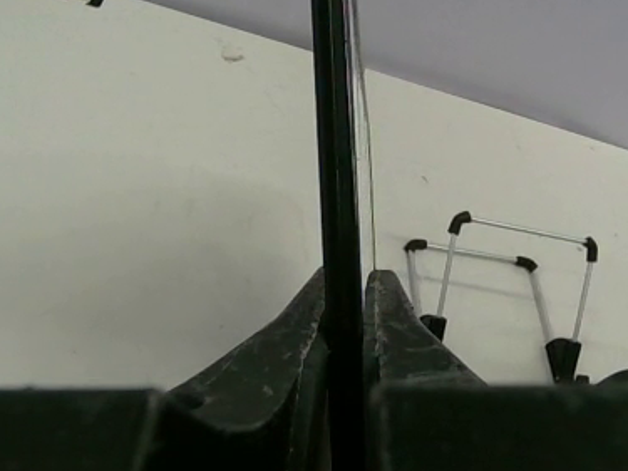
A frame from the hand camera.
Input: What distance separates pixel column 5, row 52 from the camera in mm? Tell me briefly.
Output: Maybe 672 millimetres.
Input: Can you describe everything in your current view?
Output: A dark gripper reaches in from the bottom edge, with a tall black strip or bar running up the middle of the view and a thin wire-like line beside it. Behind it is a pale, off-white surface with a few small marks, bordered by a greyish-purple area at the top. On the right are two thin metal frames with black corner pieces.
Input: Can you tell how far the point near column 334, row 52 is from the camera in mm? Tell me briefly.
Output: About 115 millimetres from the camera.
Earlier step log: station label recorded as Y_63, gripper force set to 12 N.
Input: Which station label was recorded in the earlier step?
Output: The recorded station label was Y_63.
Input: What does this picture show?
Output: It shows your dark gripper and a long black upright strip in front of a pale surface, with two thin metal frames with black corners on the right.
